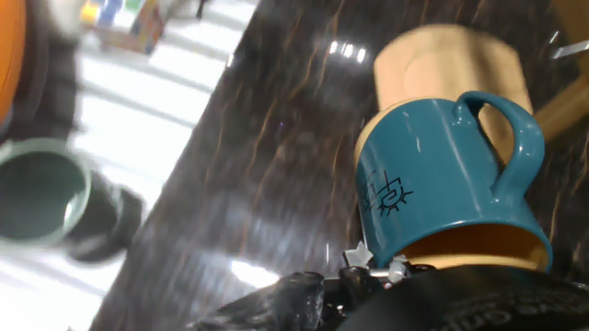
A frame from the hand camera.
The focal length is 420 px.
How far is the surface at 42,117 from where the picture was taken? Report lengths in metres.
It's 0.429 metres away.
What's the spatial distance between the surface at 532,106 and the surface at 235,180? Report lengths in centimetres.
About 31.6 centimetres.
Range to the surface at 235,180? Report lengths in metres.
It's roughly 0.406 metres from the lens.
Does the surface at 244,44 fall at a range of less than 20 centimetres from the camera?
no
